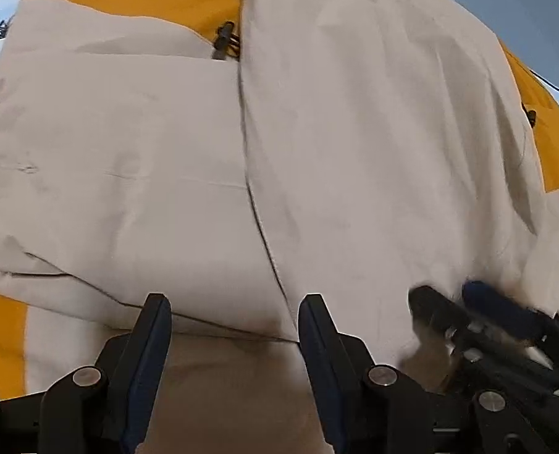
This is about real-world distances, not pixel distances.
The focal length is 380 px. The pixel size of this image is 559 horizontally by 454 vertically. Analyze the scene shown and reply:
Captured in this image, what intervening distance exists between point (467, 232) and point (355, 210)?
3.22 inches

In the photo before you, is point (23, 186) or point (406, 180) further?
point (406, 180)

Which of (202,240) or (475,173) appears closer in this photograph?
(202,240)

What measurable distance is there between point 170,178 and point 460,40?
0.228 meters

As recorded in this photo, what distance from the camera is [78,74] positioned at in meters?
0.166

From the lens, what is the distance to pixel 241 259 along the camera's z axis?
0.182m

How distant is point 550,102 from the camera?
35.0 cm

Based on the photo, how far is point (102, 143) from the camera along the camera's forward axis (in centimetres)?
16.7

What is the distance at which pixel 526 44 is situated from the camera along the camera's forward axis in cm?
40.5

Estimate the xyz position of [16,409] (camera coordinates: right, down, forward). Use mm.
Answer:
(-57, 43, 63)

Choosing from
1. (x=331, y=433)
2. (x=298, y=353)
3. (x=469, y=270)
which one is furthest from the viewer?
(x=469, y=270)

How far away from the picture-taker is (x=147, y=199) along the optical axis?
0.171 m

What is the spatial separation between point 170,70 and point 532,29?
22.36 inches

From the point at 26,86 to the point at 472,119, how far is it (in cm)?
27.1

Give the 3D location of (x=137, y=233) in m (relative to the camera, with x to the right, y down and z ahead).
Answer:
(-0.064, 0.003, 0.164)

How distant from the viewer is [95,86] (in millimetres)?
169

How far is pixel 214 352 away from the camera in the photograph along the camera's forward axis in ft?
0.560

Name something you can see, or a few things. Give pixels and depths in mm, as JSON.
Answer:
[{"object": "black toggle", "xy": [224, 35], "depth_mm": 200}]
